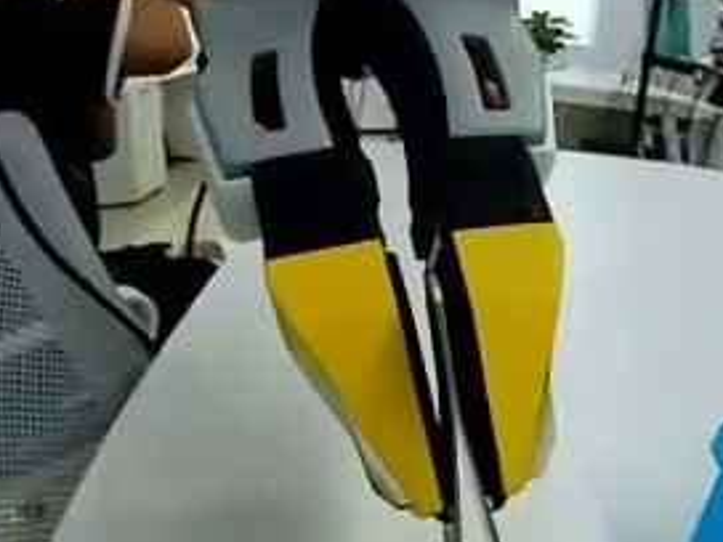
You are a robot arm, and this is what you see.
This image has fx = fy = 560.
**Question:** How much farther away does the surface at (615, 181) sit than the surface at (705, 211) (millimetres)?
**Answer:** From the camera, the surface at (615, 181) is more distant than the surface at (705, 211) by 86 millimeters.

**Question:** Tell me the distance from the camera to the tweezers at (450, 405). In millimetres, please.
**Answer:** The tweezers at (450, 405) sit 93 millimeters from the camera.

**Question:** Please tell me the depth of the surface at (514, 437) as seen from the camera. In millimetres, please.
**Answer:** From the viewpoint of this photo, the surface at (514, 437) is 85 millimeters away.

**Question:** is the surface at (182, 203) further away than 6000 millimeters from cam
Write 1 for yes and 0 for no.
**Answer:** 0

